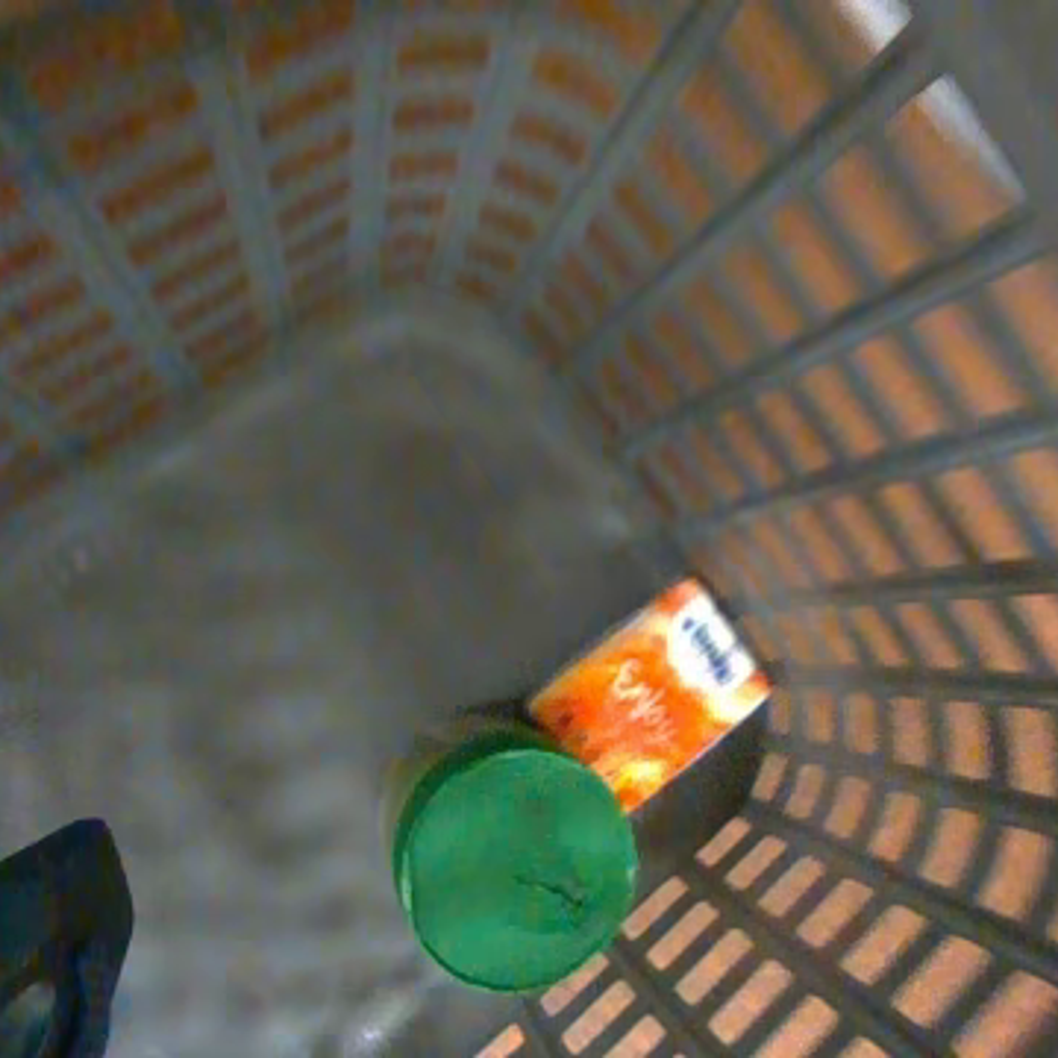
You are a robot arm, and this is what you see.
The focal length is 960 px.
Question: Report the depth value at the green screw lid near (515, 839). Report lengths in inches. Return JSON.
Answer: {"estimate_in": 10}

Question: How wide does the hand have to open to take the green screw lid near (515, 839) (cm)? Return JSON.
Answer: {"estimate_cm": 6}

